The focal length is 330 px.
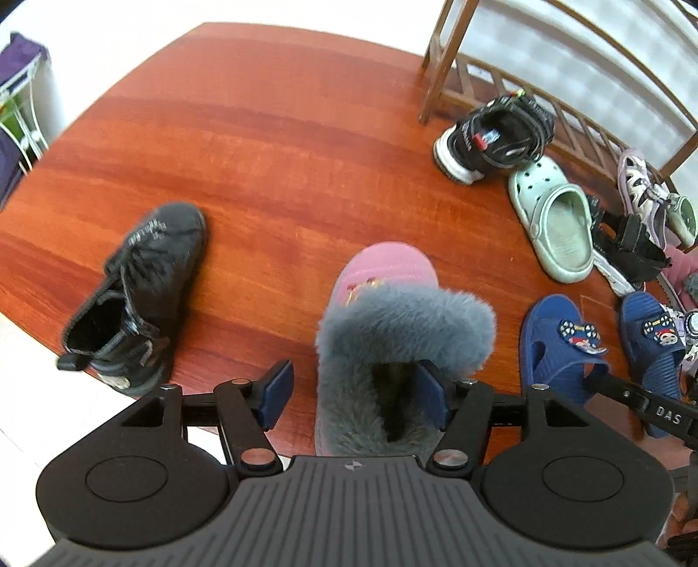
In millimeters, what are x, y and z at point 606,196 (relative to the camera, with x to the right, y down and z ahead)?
(459, -169, 458)

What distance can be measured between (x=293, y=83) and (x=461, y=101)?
238 mm

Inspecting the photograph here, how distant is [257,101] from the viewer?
0.369 m

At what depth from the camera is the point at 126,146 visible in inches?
11.82

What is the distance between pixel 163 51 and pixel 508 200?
2.156 ft

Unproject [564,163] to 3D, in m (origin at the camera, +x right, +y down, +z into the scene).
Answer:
(0.364, -0.218, 0.461)

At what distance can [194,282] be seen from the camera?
0.249 m

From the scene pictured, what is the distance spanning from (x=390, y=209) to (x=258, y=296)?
0.514ft

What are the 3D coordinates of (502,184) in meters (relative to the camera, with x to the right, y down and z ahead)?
(0.190, -0.135, 0.384)

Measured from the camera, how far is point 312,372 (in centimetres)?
23.7

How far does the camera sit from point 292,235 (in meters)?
0.287

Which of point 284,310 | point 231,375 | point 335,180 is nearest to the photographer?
point 231,375

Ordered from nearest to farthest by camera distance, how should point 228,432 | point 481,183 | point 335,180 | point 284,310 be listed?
point 228,432
point 284,310
point 335,180
point 481,183

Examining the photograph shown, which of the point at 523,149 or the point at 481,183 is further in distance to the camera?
the point at 481,183

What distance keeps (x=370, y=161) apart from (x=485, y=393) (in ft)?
1.025

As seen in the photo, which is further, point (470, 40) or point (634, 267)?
point (470, 40)

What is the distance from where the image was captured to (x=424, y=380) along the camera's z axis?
0.399 ft

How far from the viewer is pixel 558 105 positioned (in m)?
0.478

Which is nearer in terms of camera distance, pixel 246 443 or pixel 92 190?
pixel 246 443

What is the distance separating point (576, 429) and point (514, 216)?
1.154 ft

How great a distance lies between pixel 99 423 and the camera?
0.177m

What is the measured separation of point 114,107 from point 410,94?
17.99 inches

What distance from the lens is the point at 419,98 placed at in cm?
44.2
